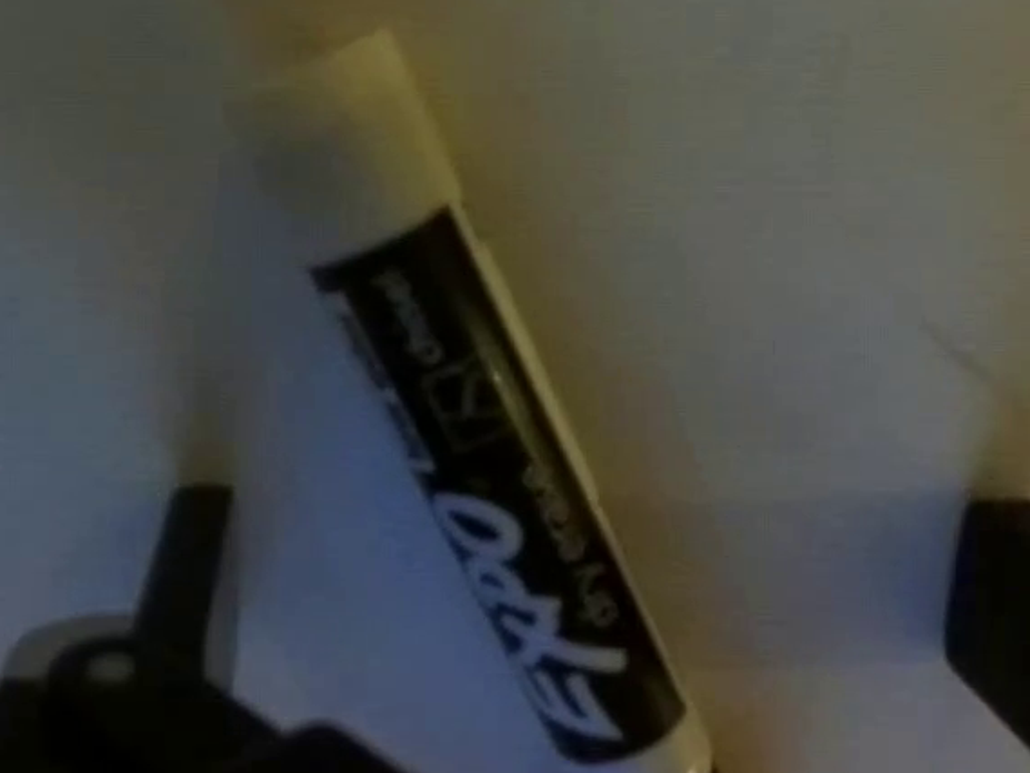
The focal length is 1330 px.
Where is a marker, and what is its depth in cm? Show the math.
Location: (333, 120)
Edges: (419, 479), (560, 413)
Span in pixels = √((560 - 419)² + (479 - 413)²) = 156 px
Actual span ≈ 1.6 cm
Distance = focal length × actual span / span in pixels = 1330 × 1.6 / 156 = 13.6 cm
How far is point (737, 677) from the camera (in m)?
0.162
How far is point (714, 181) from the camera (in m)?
0.145
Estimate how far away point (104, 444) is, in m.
0.157
